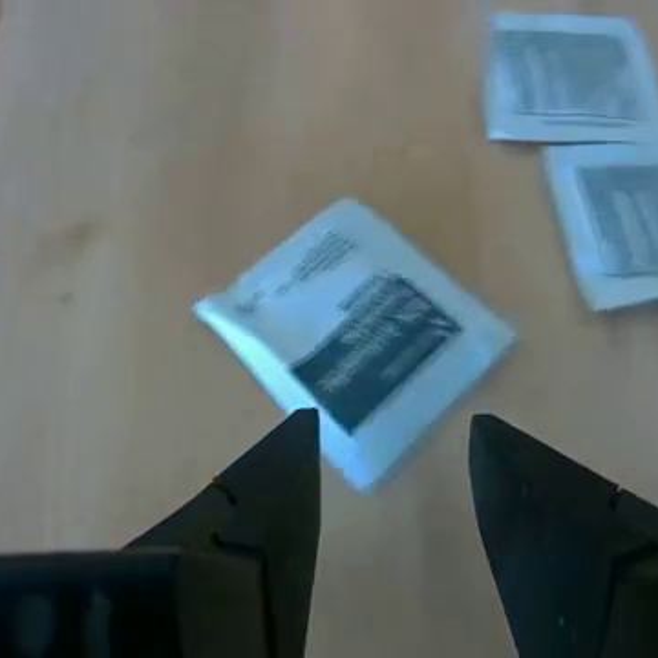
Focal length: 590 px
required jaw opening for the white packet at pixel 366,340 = 6 centimetres
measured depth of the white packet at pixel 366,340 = 14 centimetres
